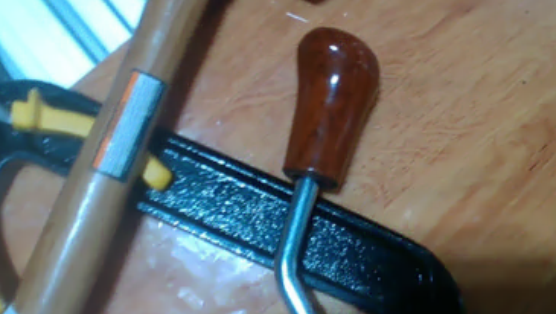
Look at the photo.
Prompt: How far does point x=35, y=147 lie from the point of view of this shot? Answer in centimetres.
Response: around 36.1 centimetres

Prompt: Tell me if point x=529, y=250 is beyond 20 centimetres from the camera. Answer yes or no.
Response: yes

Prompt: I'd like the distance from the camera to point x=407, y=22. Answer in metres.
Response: around 0.388 metres

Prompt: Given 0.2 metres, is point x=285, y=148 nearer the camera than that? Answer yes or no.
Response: no

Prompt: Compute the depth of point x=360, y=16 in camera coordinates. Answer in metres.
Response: around 0.389 metres

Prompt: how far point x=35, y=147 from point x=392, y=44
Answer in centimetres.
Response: around 20.1 centimetres

